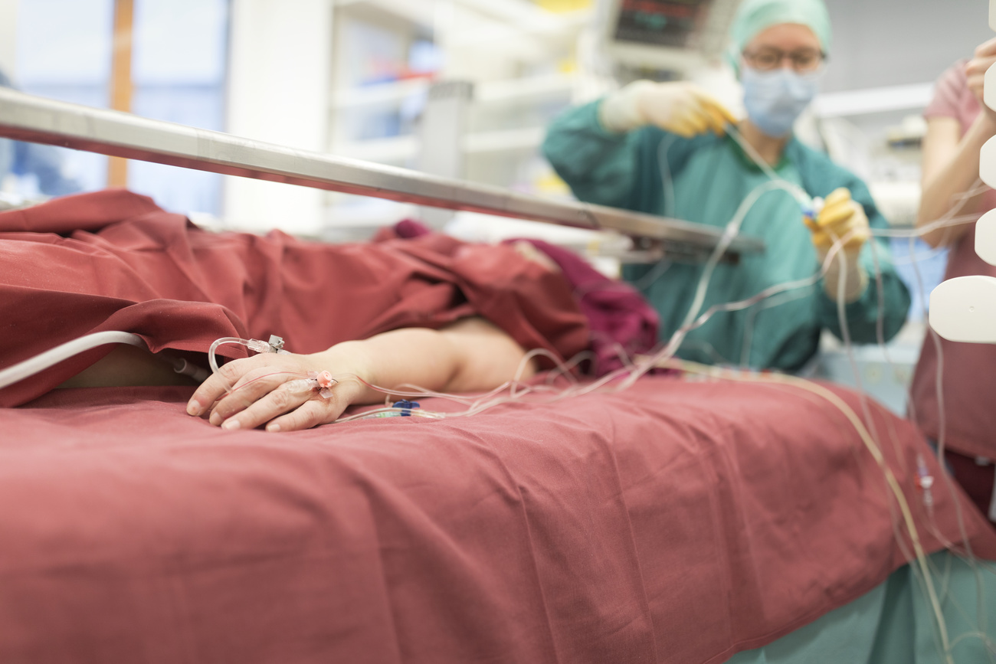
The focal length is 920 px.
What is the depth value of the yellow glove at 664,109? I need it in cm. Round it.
Close to 159 cm.

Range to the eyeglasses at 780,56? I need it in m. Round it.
The eyeglasses at 780,56 sits about 1.67 m away.

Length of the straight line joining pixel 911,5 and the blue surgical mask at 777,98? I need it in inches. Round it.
Somewhere around 32 in.

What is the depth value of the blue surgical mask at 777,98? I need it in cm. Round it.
Around 166 cm.

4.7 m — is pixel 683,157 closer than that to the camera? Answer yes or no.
yes

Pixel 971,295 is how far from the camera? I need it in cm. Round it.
That's 92 cm.

